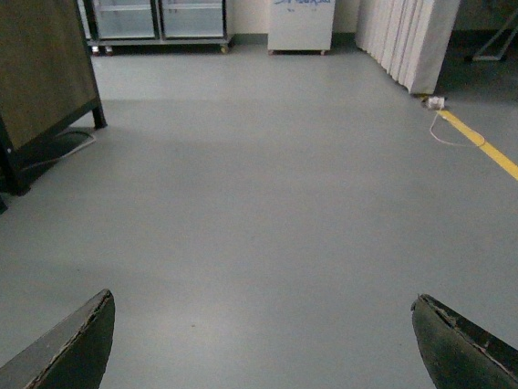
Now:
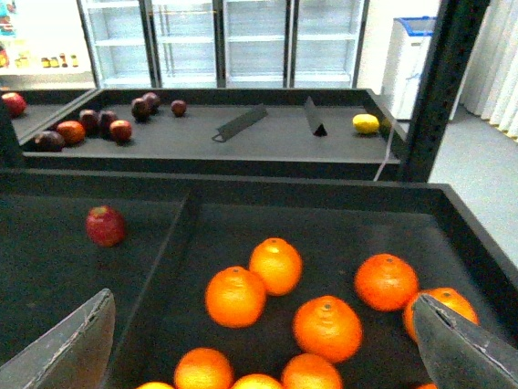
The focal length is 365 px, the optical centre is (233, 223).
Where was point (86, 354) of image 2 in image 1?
on the gripper
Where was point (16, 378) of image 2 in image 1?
on the gripper
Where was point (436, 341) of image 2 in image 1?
on the gripper
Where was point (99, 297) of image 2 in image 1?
on the gripper
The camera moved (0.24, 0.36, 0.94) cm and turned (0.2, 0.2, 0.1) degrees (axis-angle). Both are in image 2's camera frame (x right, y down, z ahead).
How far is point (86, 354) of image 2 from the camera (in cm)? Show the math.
In image 1: it moves with the camera, so can't triangulate
Estimated depth ≈ 8.2 cm
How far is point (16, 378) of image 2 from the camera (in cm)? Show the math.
In image 1: it moves with the camera, so can't triangulate
Estimated depth ≈ 6.6 cm
